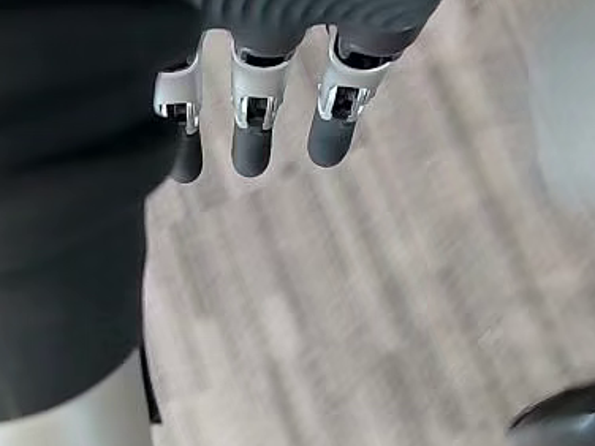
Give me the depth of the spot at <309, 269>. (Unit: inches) 25.2 inches
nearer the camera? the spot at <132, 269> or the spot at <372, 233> the spot at <132, 269>
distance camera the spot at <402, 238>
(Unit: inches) 24.1 inches
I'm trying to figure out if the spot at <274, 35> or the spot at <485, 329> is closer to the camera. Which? the spot at <274, 35>
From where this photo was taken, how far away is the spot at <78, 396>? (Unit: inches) 2.2 inches
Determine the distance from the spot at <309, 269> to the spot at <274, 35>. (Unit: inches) 21.6 inches
